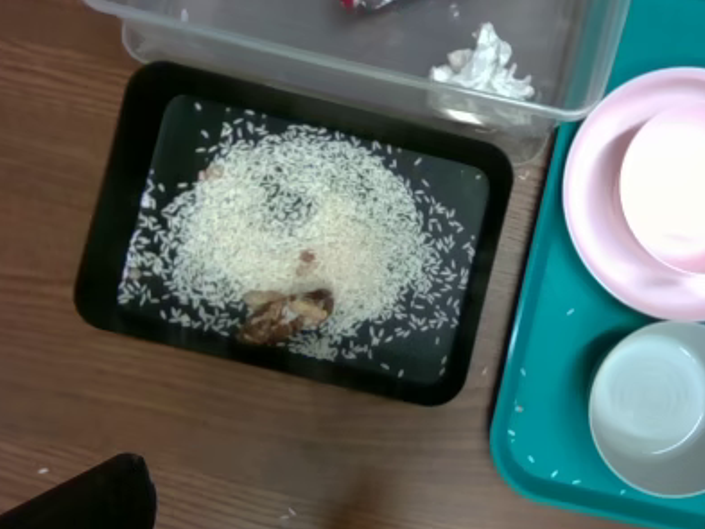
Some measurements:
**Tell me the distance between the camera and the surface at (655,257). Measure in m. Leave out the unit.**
0.370

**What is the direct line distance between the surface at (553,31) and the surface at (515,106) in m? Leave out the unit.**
0.141

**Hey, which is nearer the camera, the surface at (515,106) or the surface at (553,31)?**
surface at (515,106)

